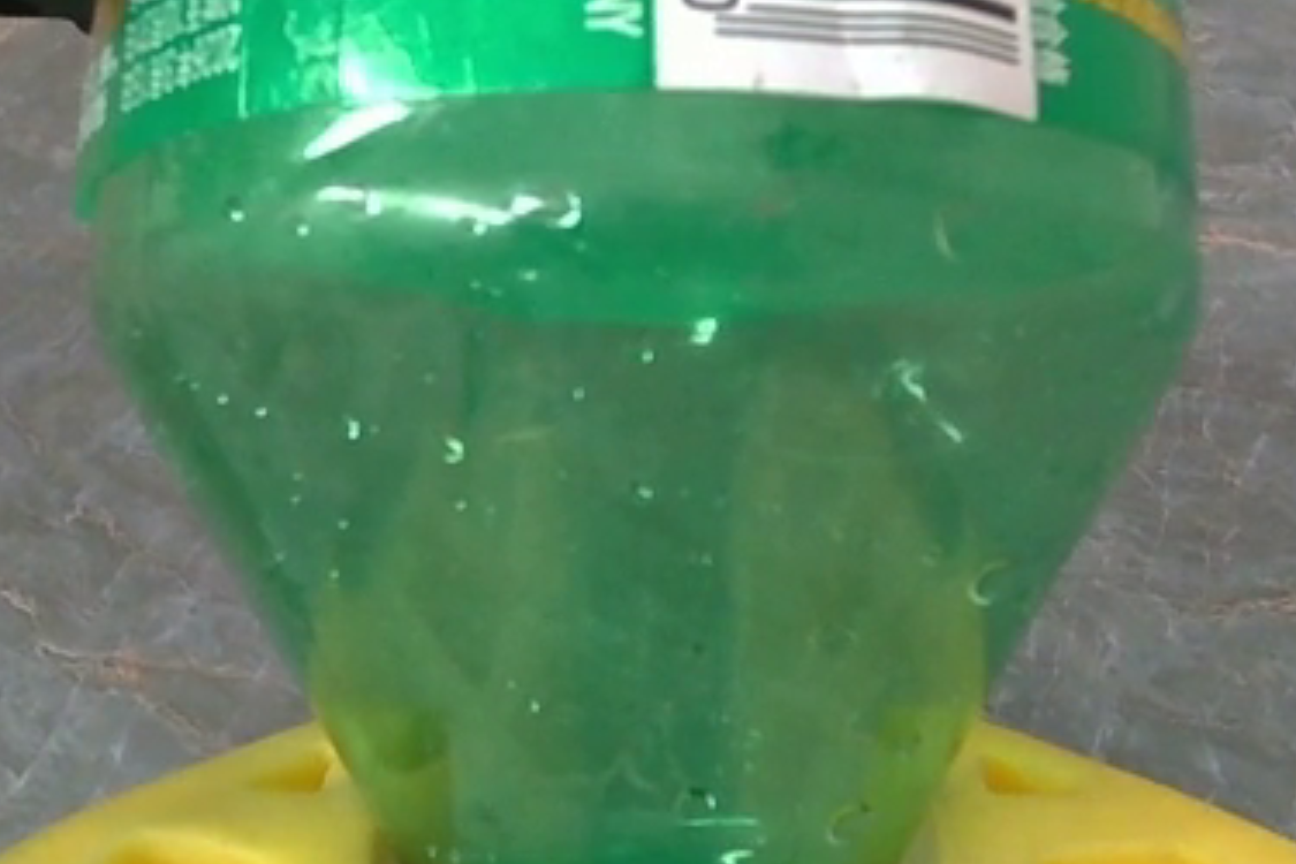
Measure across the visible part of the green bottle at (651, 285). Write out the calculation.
Real span ≈ 5.4 cm
Edge pixels: (98, 285), (1194, 285)
Span in the image = 1194 − 98 = 1096 px
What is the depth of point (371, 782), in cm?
6.8
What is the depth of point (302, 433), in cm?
6.1
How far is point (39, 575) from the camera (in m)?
0.336
